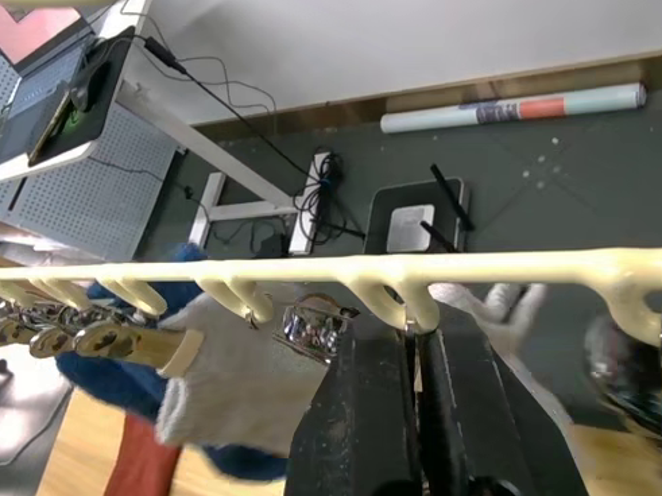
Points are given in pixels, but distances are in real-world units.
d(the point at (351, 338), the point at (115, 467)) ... 20.9 in
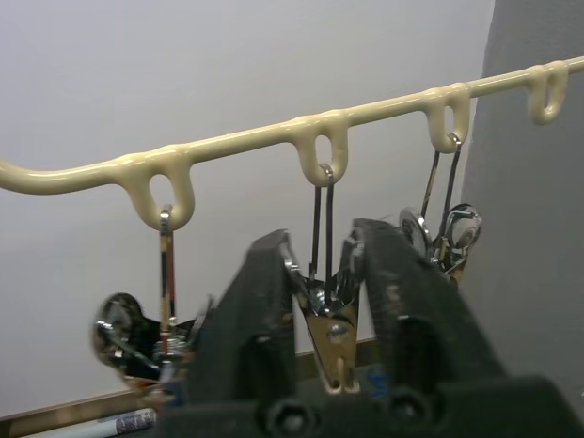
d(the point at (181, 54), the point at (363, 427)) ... 24.9 in
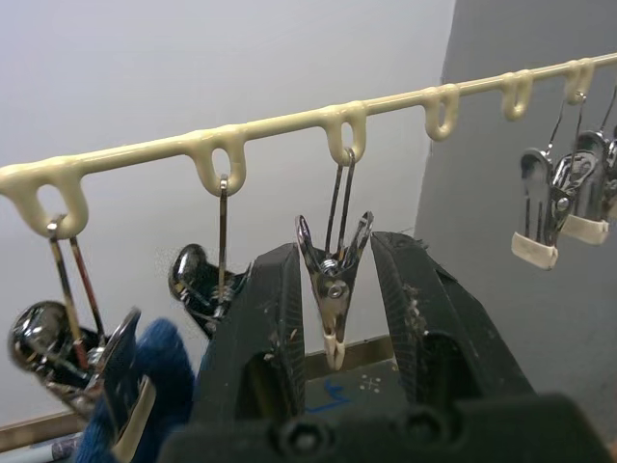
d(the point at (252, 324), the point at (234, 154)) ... 3.0 in
